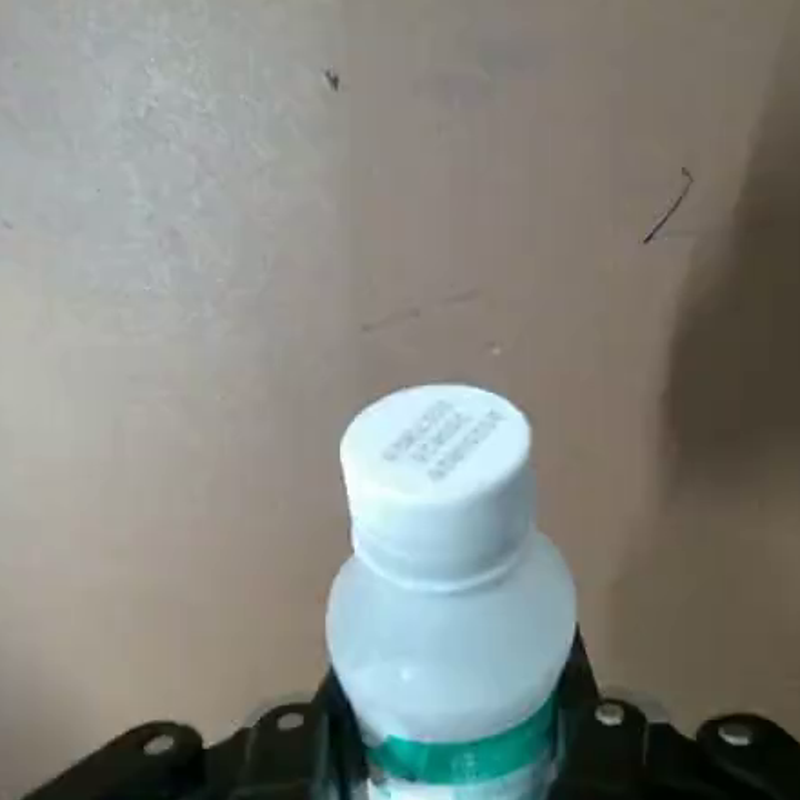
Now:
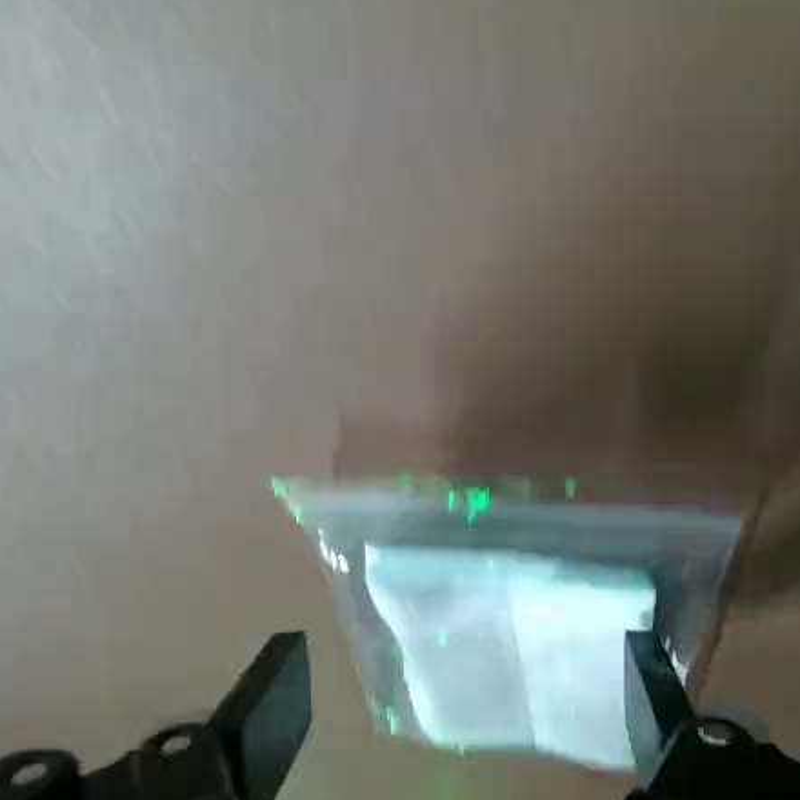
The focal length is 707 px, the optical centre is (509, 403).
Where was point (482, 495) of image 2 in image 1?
out of view
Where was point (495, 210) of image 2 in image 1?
out of view
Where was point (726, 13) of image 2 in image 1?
out of view
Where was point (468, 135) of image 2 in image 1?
out of view
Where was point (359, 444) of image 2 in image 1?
out of view
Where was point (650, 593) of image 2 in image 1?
out of view
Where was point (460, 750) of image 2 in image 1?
out of view
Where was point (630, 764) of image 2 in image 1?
out of view
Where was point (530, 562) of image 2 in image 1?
out of view
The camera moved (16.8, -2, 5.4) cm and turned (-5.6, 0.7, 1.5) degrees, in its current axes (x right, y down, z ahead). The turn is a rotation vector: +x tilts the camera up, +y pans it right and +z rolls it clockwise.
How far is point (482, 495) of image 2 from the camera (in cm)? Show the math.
Match in image 1: out of view, so can't triangulate
Depth ≈ 14.4 cm
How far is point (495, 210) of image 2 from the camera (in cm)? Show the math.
Match in image 1: out of view, so can't triangulate
Depth ≈ 10.4 cm
